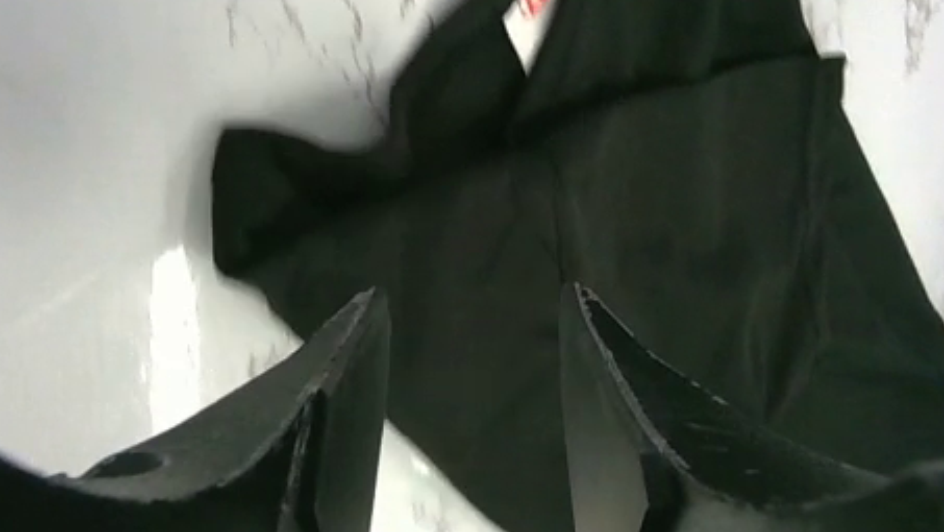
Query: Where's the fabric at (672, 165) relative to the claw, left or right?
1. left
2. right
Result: 2
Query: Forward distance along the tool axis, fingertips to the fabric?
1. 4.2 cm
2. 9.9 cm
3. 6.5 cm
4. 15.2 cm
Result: 2
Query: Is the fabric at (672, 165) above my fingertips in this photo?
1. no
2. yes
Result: 2
